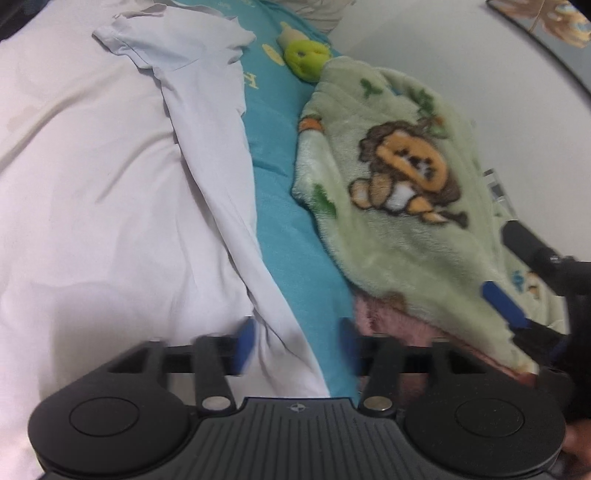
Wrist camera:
- camera-to-yellow-green toy seen at (306, 57) distance (m): 0.500
- camera-to-white shirt seen at (121, 185) distance (m): 0.162
- camera-to-point (412, 109) distance (m): 0.402
- camera-to-point (436, 295) distance (m): 0.280
